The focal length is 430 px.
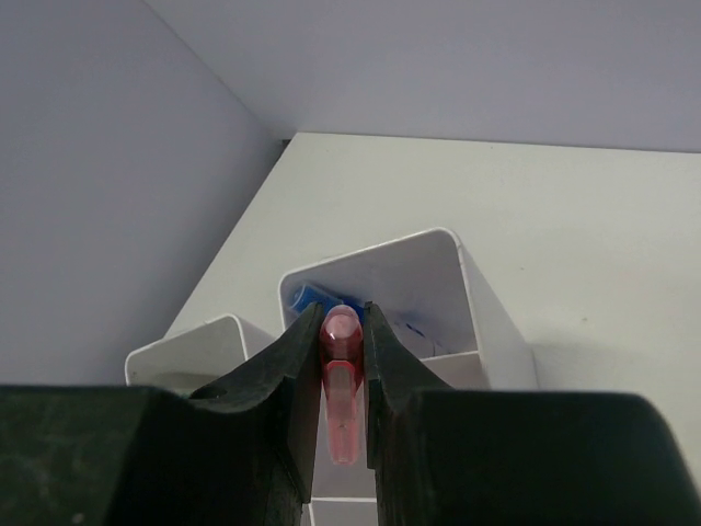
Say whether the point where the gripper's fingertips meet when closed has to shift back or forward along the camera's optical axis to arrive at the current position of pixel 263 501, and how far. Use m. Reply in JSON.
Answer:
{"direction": "back", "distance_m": 0.083}

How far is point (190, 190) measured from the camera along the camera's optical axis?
532 mm

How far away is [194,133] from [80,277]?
8.27 inches

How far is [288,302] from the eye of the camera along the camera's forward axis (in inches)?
8.48

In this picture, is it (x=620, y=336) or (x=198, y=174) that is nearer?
(x=620, y=336)

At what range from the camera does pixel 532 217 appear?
0.310 meters

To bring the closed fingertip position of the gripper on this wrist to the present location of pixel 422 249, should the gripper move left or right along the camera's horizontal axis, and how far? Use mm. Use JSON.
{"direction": "right", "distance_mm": 33}

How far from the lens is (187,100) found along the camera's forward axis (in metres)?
0.507

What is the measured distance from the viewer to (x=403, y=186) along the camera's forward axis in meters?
0.399

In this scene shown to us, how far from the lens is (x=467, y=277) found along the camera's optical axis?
16.9 cm

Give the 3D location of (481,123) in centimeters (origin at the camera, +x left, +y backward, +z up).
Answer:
(-10.0, -35.5, 11.3)

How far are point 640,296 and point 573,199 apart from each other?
0.274 ft

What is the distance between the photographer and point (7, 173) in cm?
40.5

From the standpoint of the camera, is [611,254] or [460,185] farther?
[460,185]

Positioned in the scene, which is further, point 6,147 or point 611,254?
point 6,147

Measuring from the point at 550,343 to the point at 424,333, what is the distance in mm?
80

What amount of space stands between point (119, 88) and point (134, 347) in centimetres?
29.9

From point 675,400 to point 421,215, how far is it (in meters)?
0.218

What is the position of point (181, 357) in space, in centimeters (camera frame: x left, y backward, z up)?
(10.7, -25.6, -5.9)

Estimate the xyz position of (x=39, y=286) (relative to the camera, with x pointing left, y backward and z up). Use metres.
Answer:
(0.333, -0.442, -0.028)

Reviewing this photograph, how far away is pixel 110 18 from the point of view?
0.435 metres

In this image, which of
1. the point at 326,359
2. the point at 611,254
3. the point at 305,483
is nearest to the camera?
the point at 305,483

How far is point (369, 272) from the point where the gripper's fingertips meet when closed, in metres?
0.060

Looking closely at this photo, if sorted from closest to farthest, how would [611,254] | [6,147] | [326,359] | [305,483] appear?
[305,483]
[326,359]
[611,254]
[6,147]

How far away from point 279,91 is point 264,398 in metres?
0.472

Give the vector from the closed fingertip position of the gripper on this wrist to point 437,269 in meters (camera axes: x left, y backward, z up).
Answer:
(-0.041, -0.048, 0.015)

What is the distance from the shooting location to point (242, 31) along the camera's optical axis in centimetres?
41.1
